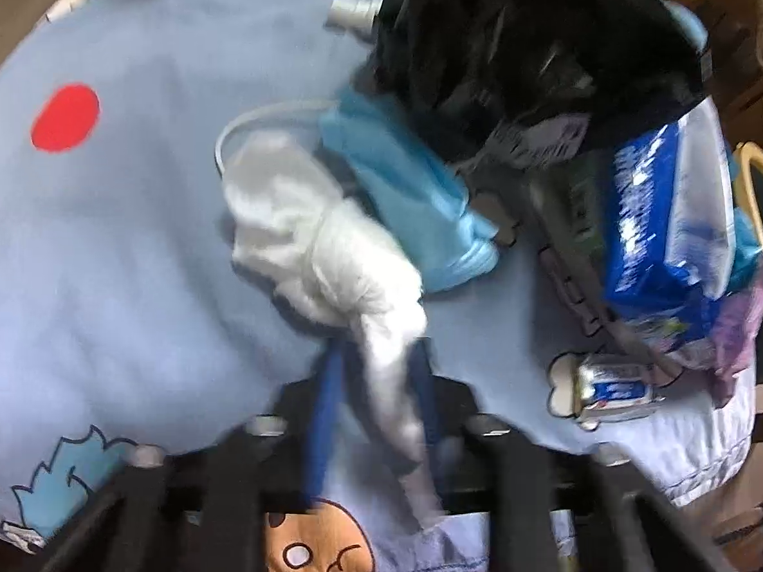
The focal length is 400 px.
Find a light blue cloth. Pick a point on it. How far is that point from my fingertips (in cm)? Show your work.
Where the fingertips would meet: pixel (376, 360), depth ~ 13.1 cm
Light blue cloth: pixel (419, 200), depth ~ 11.4 cm
Forward = object depth - fingertip depth = 11.4 - 13.1 = -1.7 cm
Right of the fingertips ~ 1.3 cm
Down from the fingertips ~ -5.1 cm
Straight-line distance = sqrt(forward**2 + right**2 + down**2) = sqrt((-1.7)**2 + 1.3**2 + (-5.1)**2) = 5.5 cm
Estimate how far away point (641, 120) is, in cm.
8.8
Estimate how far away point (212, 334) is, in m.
0.121
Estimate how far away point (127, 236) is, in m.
0.123
